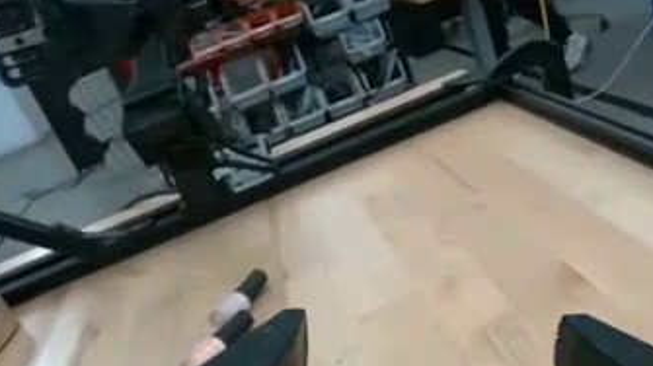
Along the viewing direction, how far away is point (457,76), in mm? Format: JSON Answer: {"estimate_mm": 820}
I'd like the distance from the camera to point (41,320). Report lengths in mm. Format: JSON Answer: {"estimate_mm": 661}
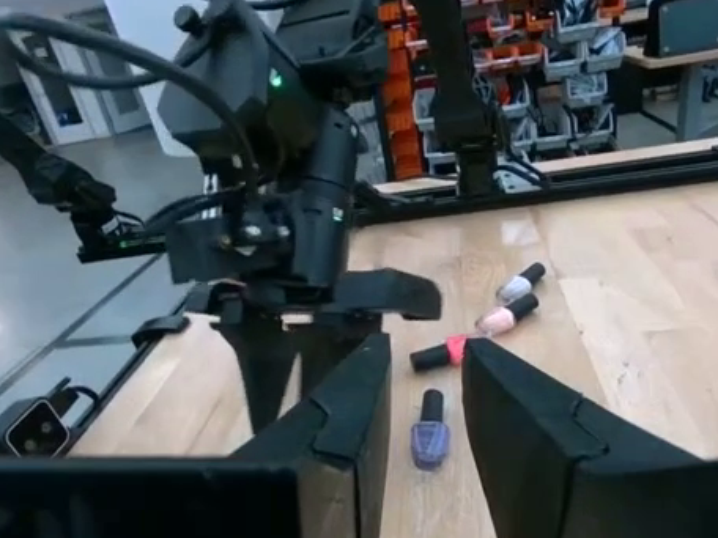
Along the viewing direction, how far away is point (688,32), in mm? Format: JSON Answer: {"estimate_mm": 1876}
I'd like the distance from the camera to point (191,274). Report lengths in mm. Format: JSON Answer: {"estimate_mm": 272}
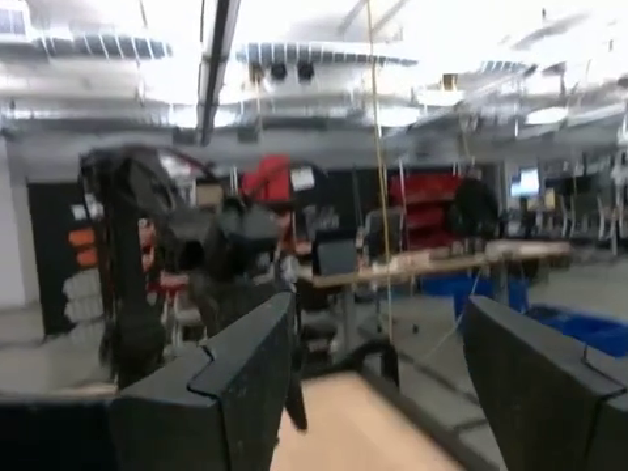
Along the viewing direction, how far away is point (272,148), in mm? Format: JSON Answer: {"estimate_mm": 5078}
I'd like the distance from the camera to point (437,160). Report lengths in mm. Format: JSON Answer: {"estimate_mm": 5234}
